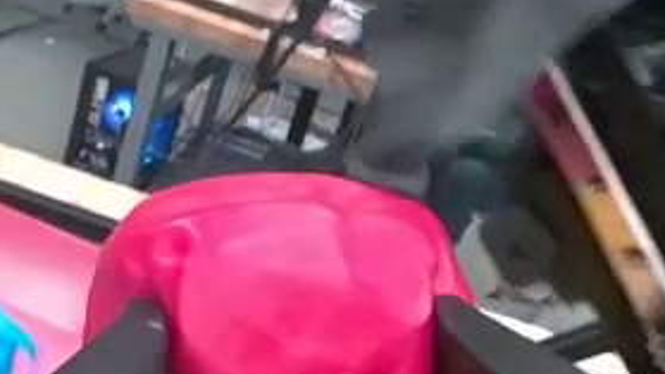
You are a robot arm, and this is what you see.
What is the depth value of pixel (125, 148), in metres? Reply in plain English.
I'd estimate 1.96 m.
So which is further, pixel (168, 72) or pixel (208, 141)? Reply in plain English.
Farther: pixel (208, 141)
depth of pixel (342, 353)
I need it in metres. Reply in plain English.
It's 0.10 m away.
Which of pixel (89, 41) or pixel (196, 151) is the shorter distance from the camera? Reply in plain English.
Pixel (196, 151) is the nearer one.
